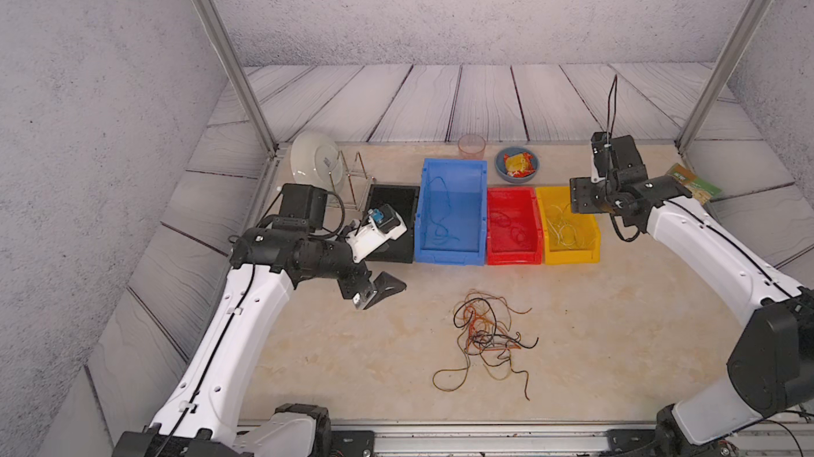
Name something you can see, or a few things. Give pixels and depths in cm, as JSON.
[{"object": "tangled cable bundle", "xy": [482, 319], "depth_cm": 88.2}, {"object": "blue cable", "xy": [448, 195], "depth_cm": 110.9}, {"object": "aluminium front rail", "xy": [554, 455], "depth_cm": 75.6}, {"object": "pink plastic cup", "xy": [474, 147], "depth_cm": 115.3}, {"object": "red yellow snack packet", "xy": [519, 164], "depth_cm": 113.3}, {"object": "blue bowl", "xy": [510, 151], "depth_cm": 116.2}]
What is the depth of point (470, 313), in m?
0.890
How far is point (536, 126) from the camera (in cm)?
123.0
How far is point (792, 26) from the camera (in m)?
0.872
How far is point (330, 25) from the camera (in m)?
1.003
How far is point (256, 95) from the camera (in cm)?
114.3
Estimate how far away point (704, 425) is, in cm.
59.5
